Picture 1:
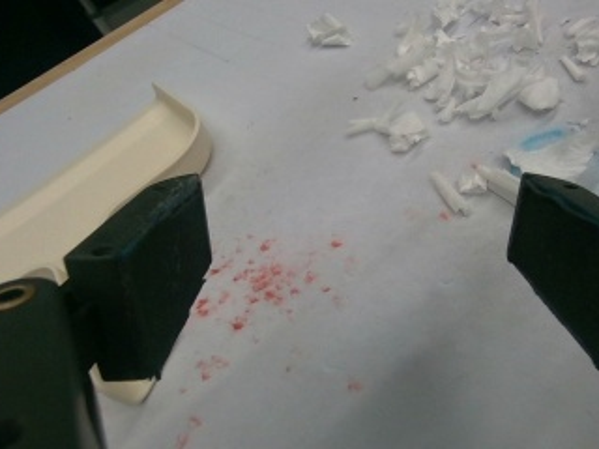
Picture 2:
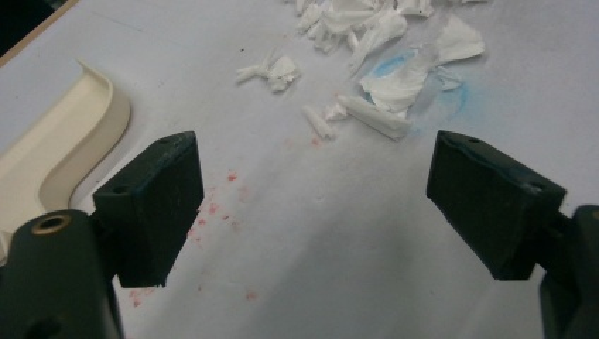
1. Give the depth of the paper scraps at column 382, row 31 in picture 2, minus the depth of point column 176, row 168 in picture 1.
-40 millimetres
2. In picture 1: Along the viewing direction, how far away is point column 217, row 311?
170 millimetres
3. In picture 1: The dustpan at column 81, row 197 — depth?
249 millimetres
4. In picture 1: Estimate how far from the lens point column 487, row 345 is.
126 millimetres
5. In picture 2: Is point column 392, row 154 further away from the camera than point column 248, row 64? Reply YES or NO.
NO
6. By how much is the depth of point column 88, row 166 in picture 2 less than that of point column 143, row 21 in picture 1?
265 millimetres
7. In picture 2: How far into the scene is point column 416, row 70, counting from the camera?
152 millimetres
